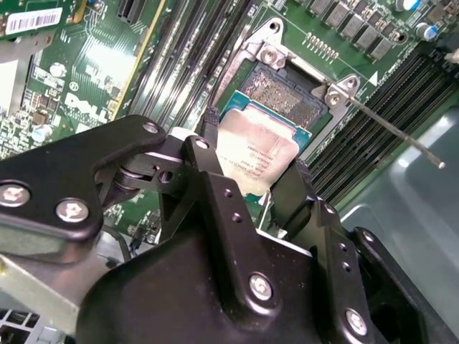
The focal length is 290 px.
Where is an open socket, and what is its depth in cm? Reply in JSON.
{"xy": [283, 97], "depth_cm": 16.7}
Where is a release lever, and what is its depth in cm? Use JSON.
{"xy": [395, 132], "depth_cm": 13.0}
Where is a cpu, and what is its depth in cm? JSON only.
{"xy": [257, 160], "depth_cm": 14.6}
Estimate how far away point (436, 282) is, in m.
0.14
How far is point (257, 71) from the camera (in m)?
0.16
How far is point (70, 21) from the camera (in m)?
0.13
